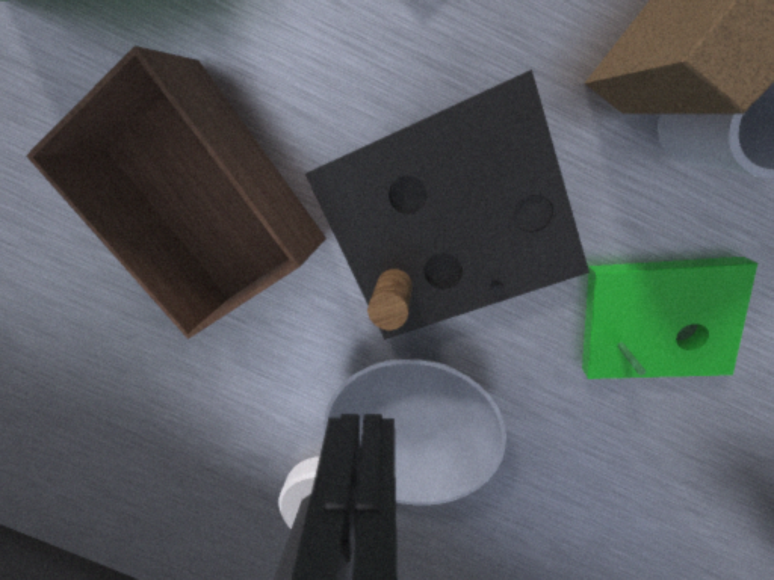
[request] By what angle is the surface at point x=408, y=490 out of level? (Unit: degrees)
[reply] 61
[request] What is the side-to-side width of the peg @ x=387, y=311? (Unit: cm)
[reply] 2.3
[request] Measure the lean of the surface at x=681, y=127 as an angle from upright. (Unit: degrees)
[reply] 0
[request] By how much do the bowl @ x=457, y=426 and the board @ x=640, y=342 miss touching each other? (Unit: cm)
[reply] 6.5
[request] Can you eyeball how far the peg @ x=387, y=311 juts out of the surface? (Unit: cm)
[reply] 4.0
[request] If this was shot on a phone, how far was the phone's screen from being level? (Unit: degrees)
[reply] 23
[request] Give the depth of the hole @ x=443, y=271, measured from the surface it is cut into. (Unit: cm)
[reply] 1.0
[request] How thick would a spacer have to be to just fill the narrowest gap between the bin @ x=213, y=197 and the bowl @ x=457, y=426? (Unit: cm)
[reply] 8.3
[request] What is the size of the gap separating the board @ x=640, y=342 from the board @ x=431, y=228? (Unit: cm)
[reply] 0.4
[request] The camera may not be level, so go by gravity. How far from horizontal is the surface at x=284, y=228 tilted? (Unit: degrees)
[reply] 90
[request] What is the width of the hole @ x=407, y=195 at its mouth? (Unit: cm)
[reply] 2.3
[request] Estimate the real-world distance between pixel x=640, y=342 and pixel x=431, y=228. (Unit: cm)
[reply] 15.5
